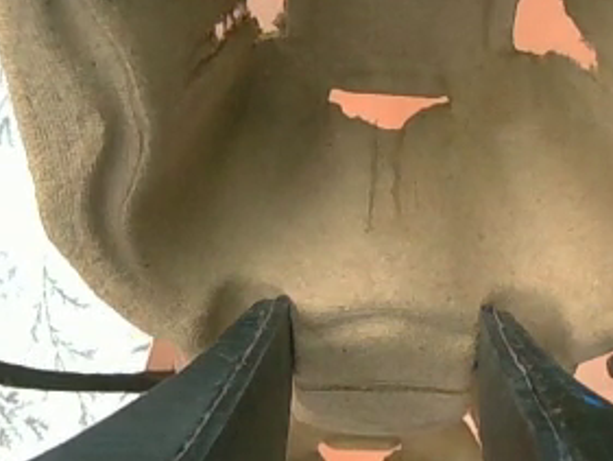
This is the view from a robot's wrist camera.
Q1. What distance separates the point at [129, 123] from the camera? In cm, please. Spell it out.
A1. twelve centimetres

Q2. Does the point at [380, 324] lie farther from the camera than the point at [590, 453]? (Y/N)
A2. Y

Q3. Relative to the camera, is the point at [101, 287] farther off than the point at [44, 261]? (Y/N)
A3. N

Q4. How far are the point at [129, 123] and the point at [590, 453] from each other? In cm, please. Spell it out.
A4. seven centimetres

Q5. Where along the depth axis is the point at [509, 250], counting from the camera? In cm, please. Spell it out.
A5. fourteen centimetres

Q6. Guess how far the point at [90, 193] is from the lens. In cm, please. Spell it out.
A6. twelve centimetres

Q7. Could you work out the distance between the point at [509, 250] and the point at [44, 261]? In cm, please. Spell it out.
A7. forty-five centimetres

